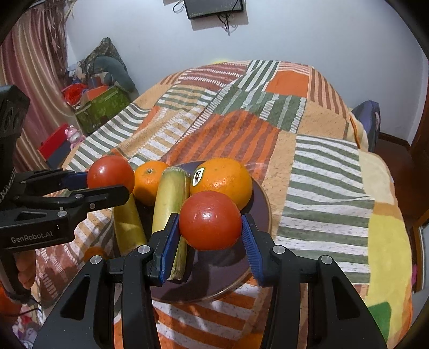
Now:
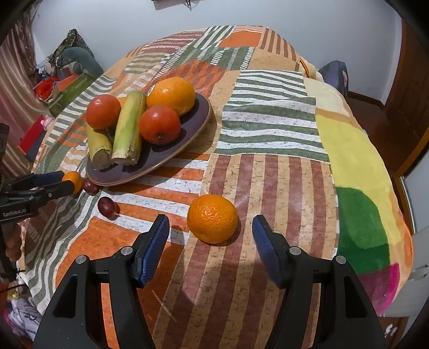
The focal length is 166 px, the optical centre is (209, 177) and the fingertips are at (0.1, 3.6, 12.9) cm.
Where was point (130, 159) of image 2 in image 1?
[176, 279]
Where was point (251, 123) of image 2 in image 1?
[308, 231]
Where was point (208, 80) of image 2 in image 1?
[259, 148]
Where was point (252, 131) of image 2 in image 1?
[307, 242]
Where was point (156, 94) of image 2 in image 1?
[206, 187]
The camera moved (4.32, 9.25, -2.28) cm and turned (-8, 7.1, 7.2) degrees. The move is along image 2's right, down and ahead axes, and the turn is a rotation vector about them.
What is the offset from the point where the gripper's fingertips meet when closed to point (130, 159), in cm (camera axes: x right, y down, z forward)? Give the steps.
Match in image 1: (176, 279)
Lens distortion: too large to triangulate
Depth ≈ 15.4 cm
Right of the camera ≈ -8.0 cm
Down from the camera ≈ -1.9 cm
From the fingertips = (right, down, depth) − fingertips = (-8.0, -1.9, 15.4) − (0.1, 3.6, 12.9) = (-8.1, -5.5, 2.5) cm
Between the fingers? no
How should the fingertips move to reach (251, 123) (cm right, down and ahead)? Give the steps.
Match in image 1: (308, 231)
Lens distortion: too large to triangulate
Depth ≈ 19.7 cm
Right of the camera ≈ 5.2 cm
Down from the camera ≈ -6.9 cm
From the fingertips = (right, down, depth) − fingertips = (5.2, -6.9, 19.7) − (0.1, 3.6, 12.9) = (5.1, -10.5, 6.8) cm
Between the fingers? no
